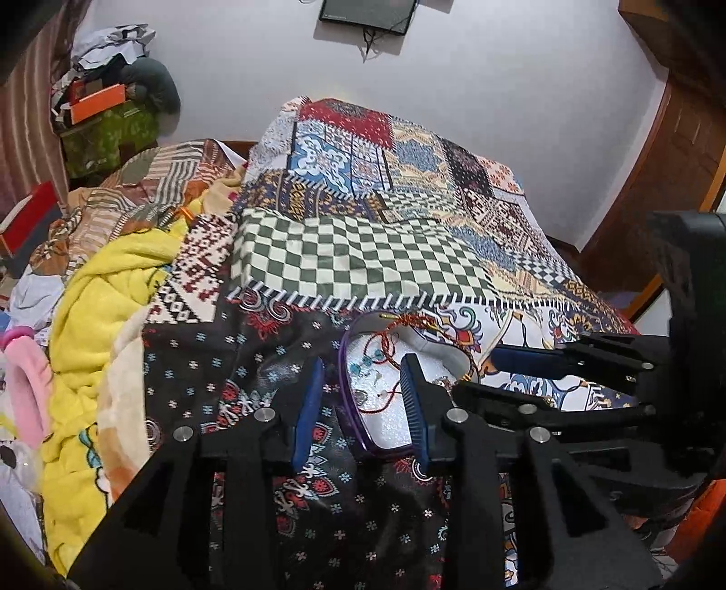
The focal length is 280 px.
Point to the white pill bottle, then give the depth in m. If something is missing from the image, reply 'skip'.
skip

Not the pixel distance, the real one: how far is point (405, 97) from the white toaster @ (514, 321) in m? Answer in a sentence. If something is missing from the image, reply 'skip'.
skip

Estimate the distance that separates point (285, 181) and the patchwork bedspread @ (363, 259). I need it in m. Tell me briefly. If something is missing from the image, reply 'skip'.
Roughly 0.25 metres.

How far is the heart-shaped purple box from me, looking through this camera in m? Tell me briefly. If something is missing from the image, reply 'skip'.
Close to 0.15 metres.

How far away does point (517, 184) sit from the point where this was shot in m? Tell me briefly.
0.72 metres, roughly.

